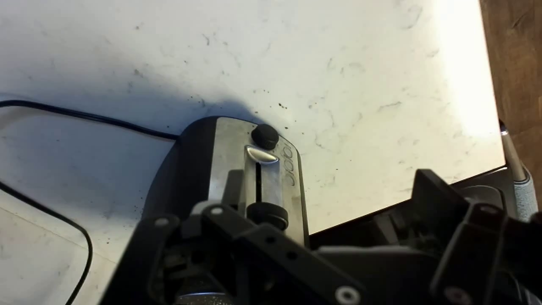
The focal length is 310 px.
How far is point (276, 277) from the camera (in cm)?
8.1
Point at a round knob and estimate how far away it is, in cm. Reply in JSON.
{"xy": [264, 134], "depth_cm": 31.6}
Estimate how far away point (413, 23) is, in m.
0.290
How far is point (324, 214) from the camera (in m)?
0.490
